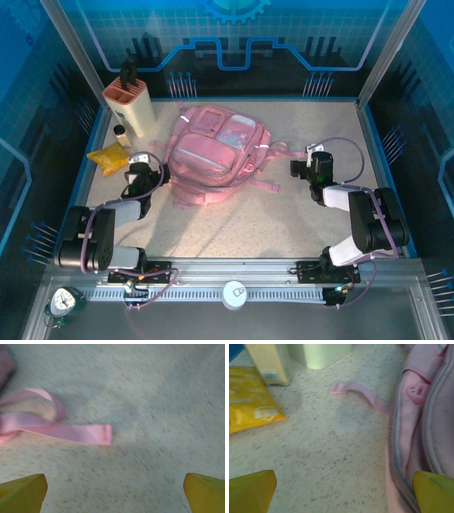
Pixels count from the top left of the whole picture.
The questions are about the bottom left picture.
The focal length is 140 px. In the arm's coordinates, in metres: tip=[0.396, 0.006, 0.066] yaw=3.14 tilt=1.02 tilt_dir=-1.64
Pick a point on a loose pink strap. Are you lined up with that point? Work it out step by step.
Loose pink strap: at (70, 432)
Going straight down, the gripper lands at: (109, 492)
Error right in the picture ≈ -0.049 m
Error up in the picture ≈ 0.069 m
Picture right, in the arm's axes = (cos(yaw), sin(yaw)) = (cos(3.14), sin(3.14)) = (-1.000, 0.002)
Picture up, in the arm's axes = (-sin(yaw), cos(yaw)) = (-0.002, -1.000)
Move = error right × picture right + error up × picture up = -0.049 × (-1.000, 0.002) + 0.069 × (-0.002, -1.000) = (0.049, -0.069) m
Target = tip + move = (0.396, 0.006) + (0.049, -0.069) = (0.445, -0.063) m
Length of the move = √(0.049² + (-0.069)²) = 0.085 m
Lined up (within 0.02 m)? 0.085 ≥ 0.02, so no
